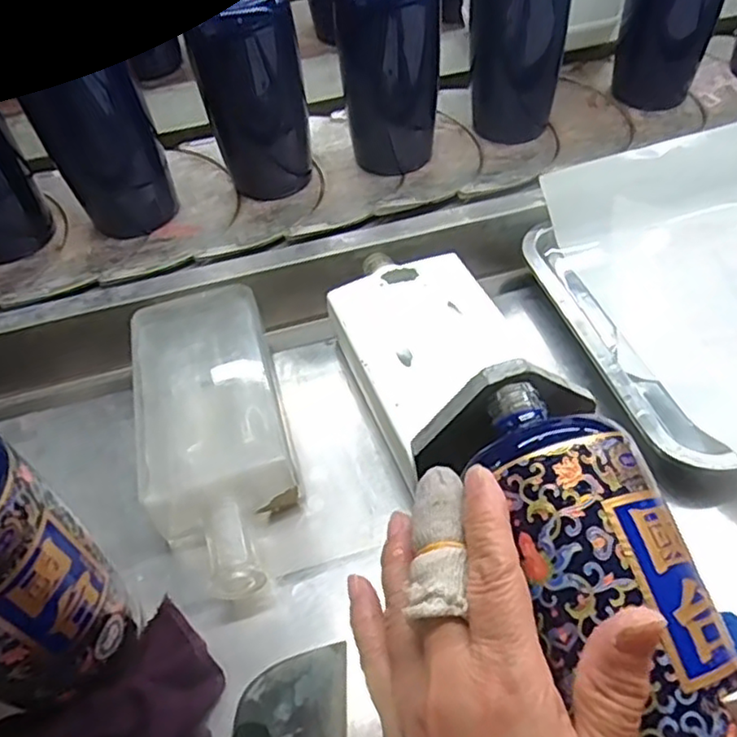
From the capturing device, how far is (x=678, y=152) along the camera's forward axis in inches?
21.84

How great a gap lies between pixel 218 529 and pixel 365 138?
373 millimetres

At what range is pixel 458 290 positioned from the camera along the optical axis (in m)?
0.47

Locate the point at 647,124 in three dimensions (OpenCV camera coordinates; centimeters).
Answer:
(26.6, -23.3, 60.8)

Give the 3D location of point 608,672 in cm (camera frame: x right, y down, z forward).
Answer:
(7.5, 9.5, 20.3)

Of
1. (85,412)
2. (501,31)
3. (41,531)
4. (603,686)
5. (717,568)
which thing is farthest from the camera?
(501,31)

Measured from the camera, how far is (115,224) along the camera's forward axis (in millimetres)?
569

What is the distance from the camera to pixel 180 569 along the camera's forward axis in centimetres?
40.7

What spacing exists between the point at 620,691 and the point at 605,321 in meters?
0.33

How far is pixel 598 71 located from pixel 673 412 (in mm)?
427

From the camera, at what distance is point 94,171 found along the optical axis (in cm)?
53.1

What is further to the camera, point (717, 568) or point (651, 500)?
point (717, 568)

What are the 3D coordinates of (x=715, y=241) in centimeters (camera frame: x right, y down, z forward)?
(28.4, -10.4, 52.1)

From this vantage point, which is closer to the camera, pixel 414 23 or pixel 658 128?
pixel 414 23

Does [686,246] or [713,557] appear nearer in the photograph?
[713,557]

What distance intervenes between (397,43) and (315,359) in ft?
0.86

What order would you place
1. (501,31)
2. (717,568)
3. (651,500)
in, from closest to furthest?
(651,500) < (717,568) < (501,31)

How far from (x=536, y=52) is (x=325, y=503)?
42.5 centimetres

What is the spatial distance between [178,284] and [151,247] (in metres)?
0.07

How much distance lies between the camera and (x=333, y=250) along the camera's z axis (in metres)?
0.52

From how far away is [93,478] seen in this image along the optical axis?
45.9 centimetres

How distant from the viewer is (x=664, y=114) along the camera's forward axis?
2.076 feet

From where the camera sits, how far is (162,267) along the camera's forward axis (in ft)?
1.75
